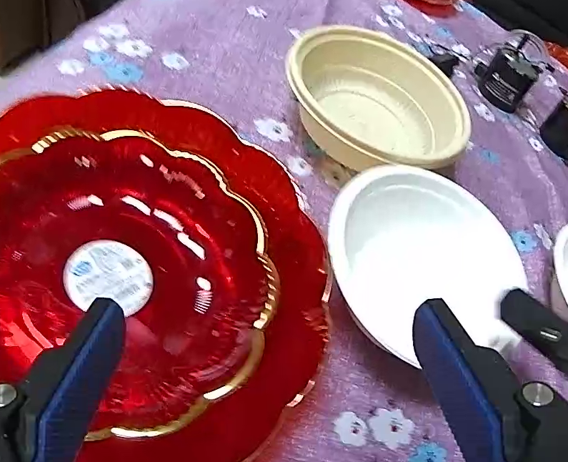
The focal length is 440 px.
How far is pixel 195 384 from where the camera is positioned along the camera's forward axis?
0.591 ft

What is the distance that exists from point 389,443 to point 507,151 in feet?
1.038

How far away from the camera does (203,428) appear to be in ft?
0.516

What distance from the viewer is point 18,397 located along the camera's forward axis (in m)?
0.072

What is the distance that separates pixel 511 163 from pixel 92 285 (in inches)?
14.92

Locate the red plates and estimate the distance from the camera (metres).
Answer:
(106, 274), 0.208 metres

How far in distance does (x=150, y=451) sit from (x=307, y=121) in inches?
8.33

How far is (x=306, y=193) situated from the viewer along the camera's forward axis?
0.287 metres

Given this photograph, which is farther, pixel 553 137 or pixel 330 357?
pixel 553 137

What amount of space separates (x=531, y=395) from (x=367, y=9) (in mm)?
516

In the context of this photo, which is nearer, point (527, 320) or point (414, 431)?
point (527, 320)

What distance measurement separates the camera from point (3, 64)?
1161 millimetres

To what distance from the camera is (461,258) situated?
0.854 feet

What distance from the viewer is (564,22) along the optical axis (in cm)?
118.9

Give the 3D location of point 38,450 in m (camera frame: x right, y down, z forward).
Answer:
(-0.043, 0.041, 0.063)

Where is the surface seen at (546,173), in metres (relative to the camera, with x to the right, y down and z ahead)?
(0.274, -0.053, 0.397)

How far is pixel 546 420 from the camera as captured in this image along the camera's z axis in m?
0.067

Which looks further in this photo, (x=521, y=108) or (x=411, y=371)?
(x=521, y=108)
